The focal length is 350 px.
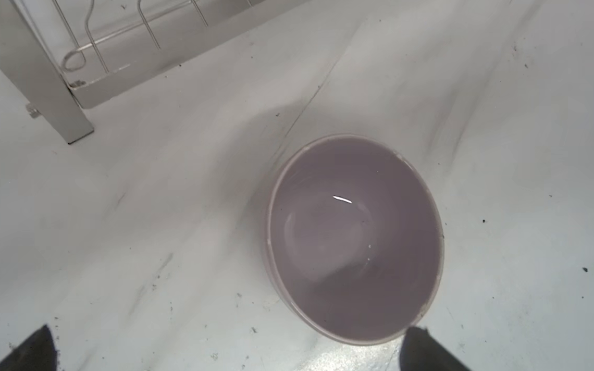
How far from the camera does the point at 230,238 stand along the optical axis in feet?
0.855

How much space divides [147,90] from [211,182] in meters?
0.085

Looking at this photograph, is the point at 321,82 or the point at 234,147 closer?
the point at 234,147

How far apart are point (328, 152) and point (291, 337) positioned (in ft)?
0.417

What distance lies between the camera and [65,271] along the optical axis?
0.714ft

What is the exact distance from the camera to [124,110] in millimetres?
245

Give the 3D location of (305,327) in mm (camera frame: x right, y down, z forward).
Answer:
(3, 95, 271)

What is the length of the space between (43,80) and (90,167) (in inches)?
3.53

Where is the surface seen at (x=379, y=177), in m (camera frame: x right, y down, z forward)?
(0.055, -0.007, 0.263)

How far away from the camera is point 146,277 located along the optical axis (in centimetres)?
23.6

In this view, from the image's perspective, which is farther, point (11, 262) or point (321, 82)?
point (321, 82)

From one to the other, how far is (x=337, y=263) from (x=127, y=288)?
0.500 feet

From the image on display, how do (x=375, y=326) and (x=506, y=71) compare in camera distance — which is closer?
(x=375, y=326)

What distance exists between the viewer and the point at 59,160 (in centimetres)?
22.4

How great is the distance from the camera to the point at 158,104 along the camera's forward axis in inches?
10.04

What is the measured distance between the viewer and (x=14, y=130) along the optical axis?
216mm

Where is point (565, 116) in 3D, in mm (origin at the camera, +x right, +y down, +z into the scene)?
(254, -66, 393)

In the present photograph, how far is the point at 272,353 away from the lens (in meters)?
0.260

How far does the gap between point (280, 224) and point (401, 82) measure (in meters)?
0.169

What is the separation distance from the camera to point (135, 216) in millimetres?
238

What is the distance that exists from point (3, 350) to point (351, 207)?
25.9 centimetres

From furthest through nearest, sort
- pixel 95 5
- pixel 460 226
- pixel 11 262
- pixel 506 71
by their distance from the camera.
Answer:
1. pixel 506 71
2. pixel 460 226
3. pixel 95 5
4. pixel 11 262

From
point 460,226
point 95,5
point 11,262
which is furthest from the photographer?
point 460,226
